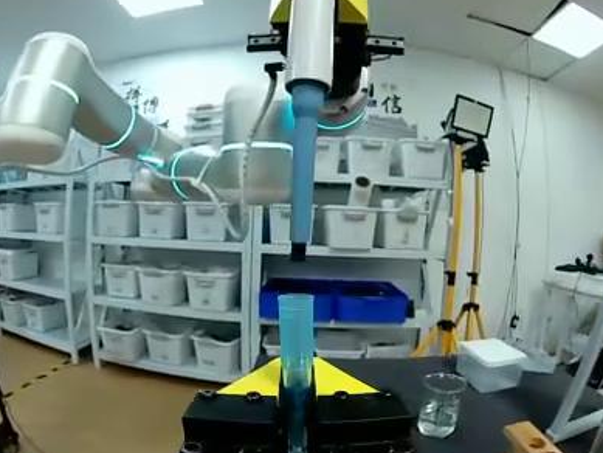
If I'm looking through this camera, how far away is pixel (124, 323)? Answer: roughly 217.5cm
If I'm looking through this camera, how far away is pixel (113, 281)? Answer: roughly 197.6cm
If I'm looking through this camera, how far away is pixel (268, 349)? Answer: roughly 190.4cm
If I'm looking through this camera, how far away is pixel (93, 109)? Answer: roughly 43.2cm
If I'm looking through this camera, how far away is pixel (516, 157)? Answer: roughly 229.9cm
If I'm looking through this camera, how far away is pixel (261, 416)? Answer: roughly 7.6cm
